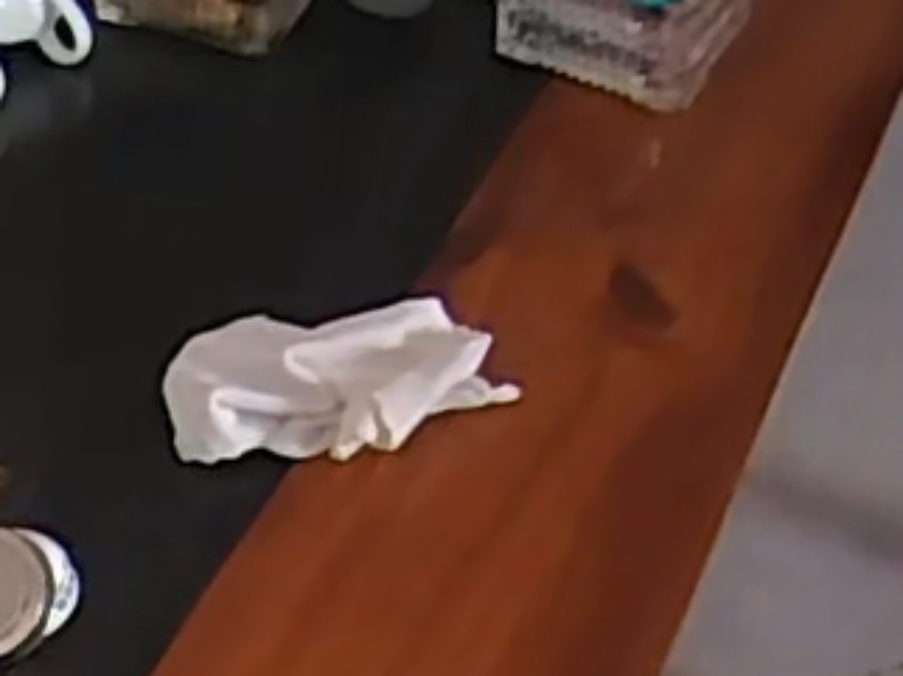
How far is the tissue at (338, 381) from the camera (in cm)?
76.8
